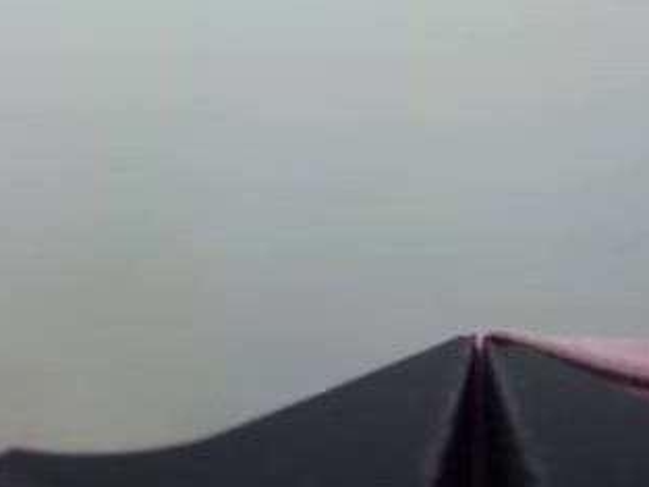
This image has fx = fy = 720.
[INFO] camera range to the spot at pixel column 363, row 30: 18.2 inches
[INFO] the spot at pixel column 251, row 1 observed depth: 18.5 inches
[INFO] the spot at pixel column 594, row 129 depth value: 17.9 inches
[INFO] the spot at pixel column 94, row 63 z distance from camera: 19.8 inches
